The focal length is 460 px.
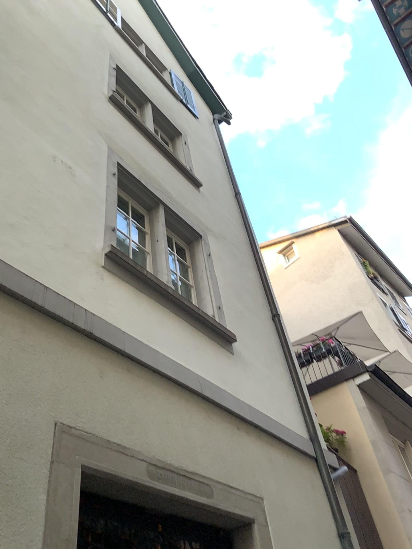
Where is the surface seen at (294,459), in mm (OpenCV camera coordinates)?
(843, 1797, 4449)

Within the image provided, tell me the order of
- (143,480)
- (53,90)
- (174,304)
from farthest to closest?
(53,90) → (174,304) → (143,480)

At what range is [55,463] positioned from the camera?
2.28m

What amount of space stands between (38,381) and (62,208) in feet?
5.16

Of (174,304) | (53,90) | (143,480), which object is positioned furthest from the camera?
(53,90)

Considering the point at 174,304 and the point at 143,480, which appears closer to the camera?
the point at 143,480

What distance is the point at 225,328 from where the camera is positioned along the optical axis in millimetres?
4801

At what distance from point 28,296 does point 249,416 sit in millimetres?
2285

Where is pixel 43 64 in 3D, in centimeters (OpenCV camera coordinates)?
(-164, -209, 460)

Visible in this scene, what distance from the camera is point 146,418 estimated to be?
3.01m

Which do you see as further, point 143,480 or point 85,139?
point 85,139

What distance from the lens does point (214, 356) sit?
438cm

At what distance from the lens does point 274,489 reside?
12.7ft

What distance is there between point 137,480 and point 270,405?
2.56 metres

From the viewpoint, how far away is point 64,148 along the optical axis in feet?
13.4

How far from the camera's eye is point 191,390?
142 inches

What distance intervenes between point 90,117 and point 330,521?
4.72 meters

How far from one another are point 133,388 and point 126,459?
49cm

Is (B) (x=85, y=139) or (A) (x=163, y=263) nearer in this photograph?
(B) (x=85, y=139)

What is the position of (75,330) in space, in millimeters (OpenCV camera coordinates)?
(-827, 358, 2889)

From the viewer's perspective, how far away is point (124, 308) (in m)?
3.53

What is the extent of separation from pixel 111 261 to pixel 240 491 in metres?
2.01

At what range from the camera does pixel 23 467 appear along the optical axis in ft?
7.00
